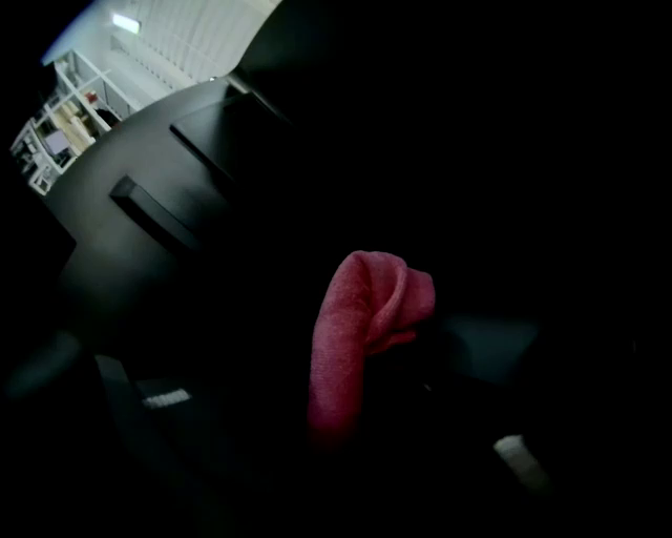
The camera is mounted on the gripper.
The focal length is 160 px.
Estimate the true distance between the surface at 331,301 and the surface at 401,280.
33 mm
What is the distance between the surface at 460,318 and the surface at 374,303, measured point to point?
121 mm
In this picture, how far from the camera is the surface at 387,277?
69 mm
distance from camera to the surface at 460,318?
125 mm
Is the surface at 401,280 more than 50 mm from where the picture was taken?
Yep
